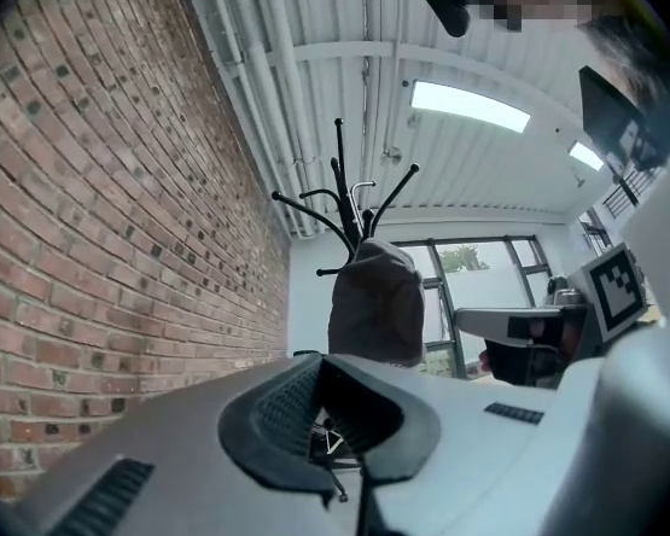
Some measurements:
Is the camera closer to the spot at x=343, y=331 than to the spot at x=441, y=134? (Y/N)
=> Y.
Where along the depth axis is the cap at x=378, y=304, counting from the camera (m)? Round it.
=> The camera is 0.2m from the cap at x=378, y=304.
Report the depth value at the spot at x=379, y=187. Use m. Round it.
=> Estimated at 2.2m.
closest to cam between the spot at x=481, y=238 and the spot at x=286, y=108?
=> Looks like the spot at x=286, y=108.
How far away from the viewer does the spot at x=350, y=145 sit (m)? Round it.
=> The camera is 1.6m from the spot at x=350, y=145.
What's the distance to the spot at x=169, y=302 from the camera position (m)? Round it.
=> Roughly 0.5m from the viewpoint.
